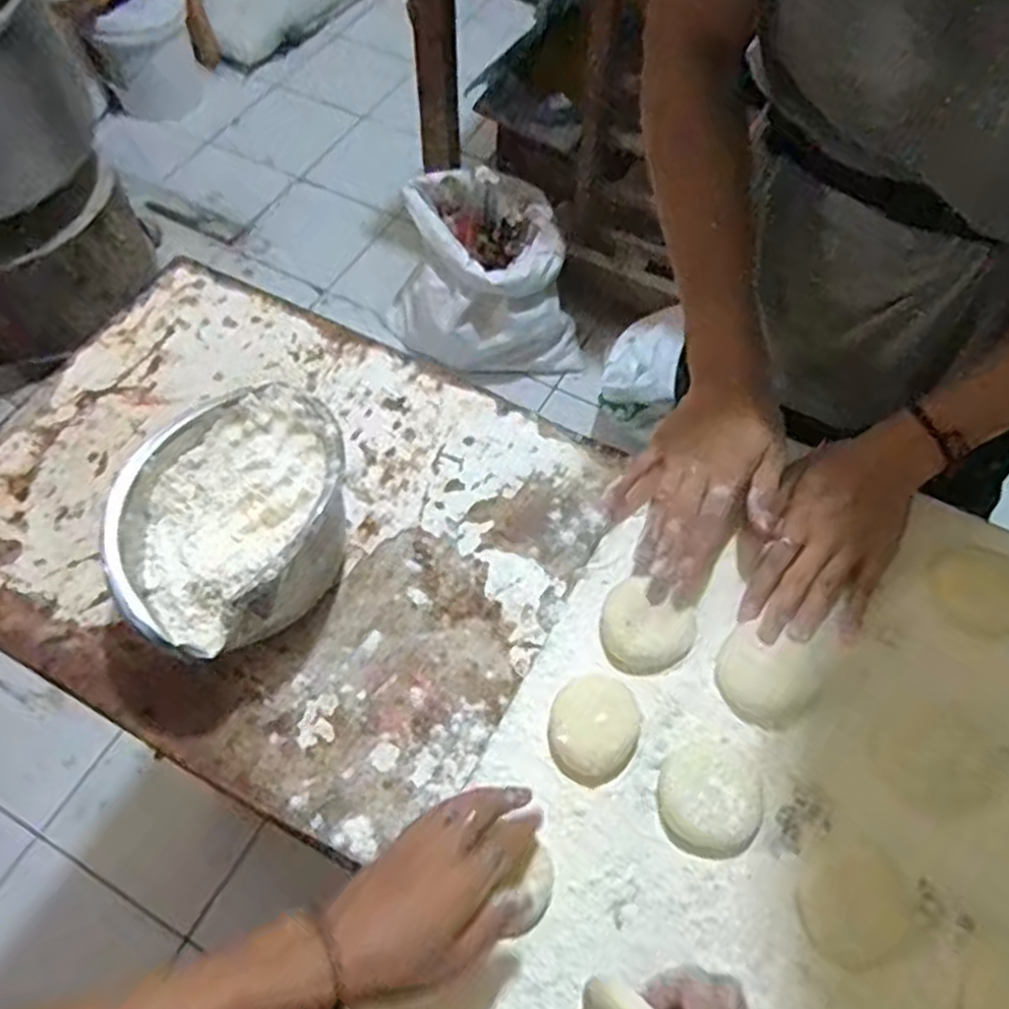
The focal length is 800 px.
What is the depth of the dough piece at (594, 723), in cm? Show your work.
Endpoints: (593, 673), (593, 788)
Physical size: about 7.9 cm
Apparent size = 788 - 673 = 115 px
Depth = focal length * physical size / apparent size = 800 * 7.9 / 115 = 55.0 cm
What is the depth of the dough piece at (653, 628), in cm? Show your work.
Endpoints: (639, 577), (639, 675)
Physical size: about 7.3 cm
Apparent size = 675 - 577 = 98 px
Depth = focal length * physical size / apparent size = 800 * 7.3 / 98 = 59.6 cm
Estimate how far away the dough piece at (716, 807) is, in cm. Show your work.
Endpoints: (709, 740), (709, 858)
Physical size: about 7.8 cm
Apparent size = 858 - 740 = 118 px
Depth = focal length * physical size / apparent size = 800 * 7.8 / 118 = 52.9 cm
